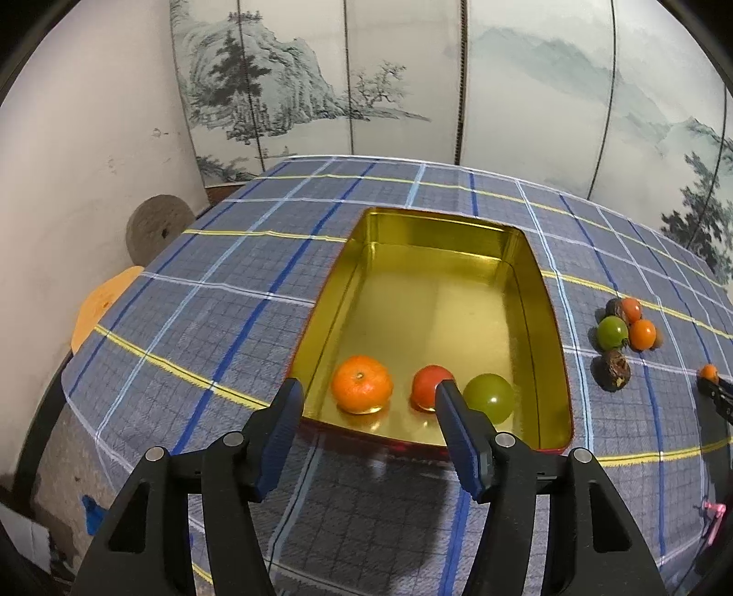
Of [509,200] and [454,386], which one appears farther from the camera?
[509,200]

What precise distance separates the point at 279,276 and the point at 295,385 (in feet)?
0.70

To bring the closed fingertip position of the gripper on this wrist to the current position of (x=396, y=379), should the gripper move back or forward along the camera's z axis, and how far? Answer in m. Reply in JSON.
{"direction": "forward", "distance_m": 0.076}

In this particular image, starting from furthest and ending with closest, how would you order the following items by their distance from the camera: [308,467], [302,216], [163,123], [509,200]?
[163,123] > [509,200] > [302,216] > [308,467]

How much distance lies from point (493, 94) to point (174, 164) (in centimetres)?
162.6

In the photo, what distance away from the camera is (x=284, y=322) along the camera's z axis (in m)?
0.25

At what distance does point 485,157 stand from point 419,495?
943 mm

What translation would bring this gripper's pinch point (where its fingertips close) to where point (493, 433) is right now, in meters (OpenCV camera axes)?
(0.040, 0.004, -0.053)

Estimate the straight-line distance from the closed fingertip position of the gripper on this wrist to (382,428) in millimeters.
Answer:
68

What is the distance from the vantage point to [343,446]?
0.17 m

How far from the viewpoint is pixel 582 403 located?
0.18m

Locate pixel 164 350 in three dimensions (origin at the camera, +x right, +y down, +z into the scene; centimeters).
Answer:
(-20.4, 4.0, 22.8)

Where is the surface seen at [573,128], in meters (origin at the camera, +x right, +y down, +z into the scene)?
(0.652, -0.573, 0.564)

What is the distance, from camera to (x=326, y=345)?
22.8 centimetres

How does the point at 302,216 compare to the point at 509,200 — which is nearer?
the point at 302,216

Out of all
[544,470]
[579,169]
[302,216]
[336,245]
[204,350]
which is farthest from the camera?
[579,169]

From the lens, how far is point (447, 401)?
0.316 feet

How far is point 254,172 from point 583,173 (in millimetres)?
1498

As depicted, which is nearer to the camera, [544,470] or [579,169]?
[544,470]

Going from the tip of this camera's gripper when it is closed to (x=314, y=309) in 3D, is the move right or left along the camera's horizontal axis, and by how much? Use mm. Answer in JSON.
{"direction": "left", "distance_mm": 36}

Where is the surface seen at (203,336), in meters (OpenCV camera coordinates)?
(-0.160, 0.025, 0.241)

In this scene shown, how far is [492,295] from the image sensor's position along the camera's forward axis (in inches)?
10.38

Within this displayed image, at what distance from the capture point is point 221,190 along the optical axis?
1426mm

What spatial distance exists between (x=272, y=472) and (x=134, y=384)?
0.791 feet

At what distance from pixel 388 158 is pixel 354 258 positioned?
0.42m

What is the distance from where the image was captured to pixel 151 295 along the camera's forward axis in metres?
0.29

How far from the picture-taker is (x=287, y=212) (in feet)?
1.31
